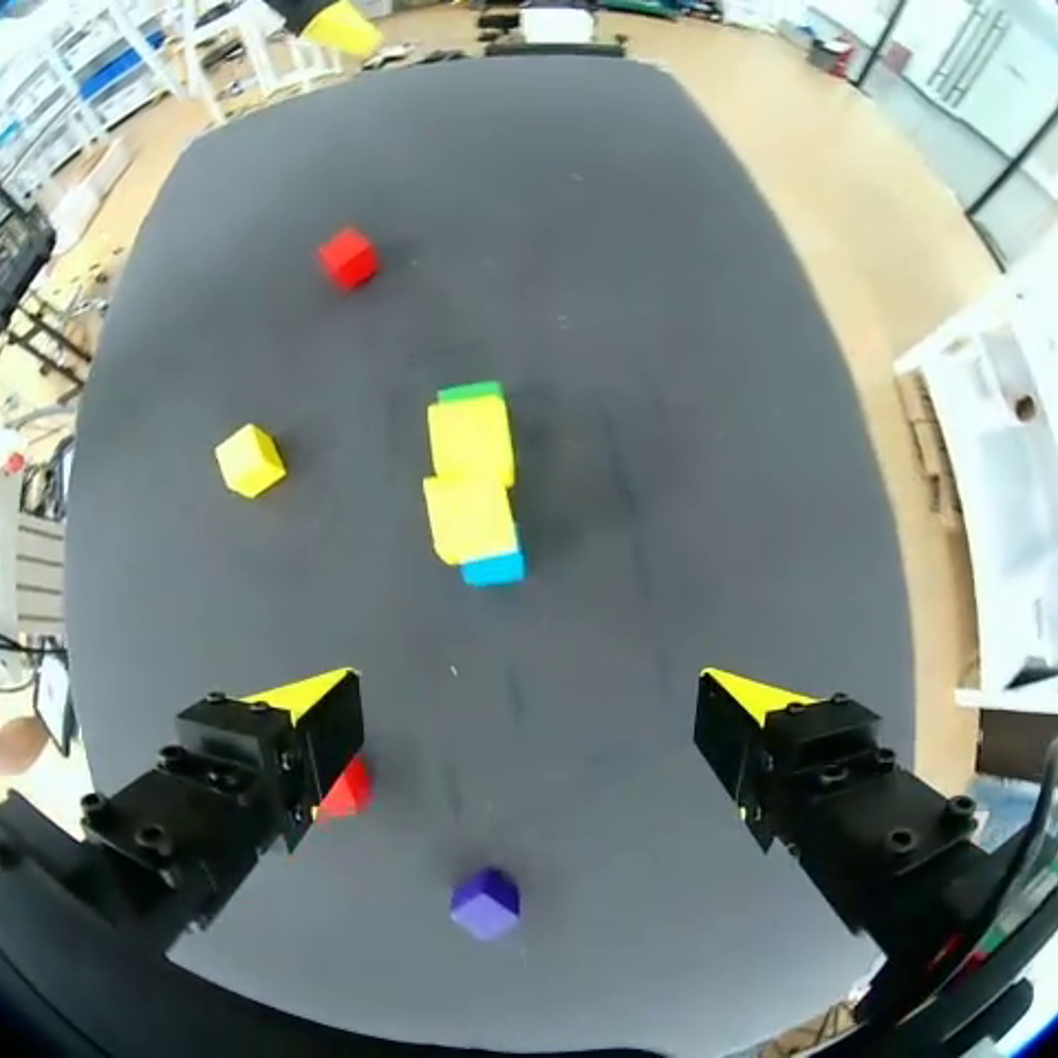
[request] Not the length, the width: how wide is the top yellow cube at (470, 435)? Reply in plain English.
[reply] 0.031 meters wide.
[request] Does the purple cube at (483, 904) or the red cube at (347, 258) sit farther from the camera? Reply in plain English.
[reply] The farther one is the red cube.
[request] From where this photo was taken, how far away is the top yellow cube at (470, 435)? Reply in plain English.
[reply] Estimated at 0.182 meters.
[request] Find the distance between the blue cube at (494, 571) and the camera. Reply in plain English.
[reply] The blue cube at (494, 571) sits about 0.240 meters away.
